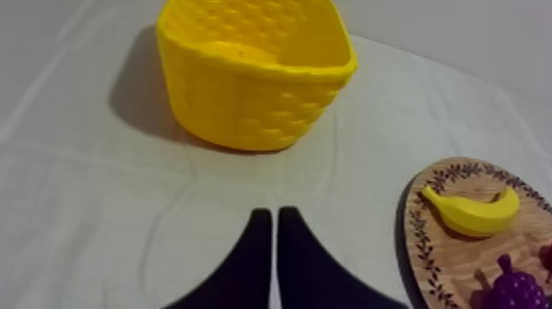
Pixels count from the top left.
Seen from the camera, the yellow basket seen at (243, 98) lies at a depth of 0.340 meters.
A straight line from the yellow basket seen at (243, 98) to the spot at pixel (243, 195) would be 0.090 meters long.
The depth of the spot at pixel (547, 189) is 0.532 meters.
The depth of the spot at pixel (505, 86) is 0.760 meters.
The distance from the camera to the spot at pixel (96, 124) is 0.376 meters.
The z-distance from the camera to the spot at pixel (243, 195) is 0.365 meters.
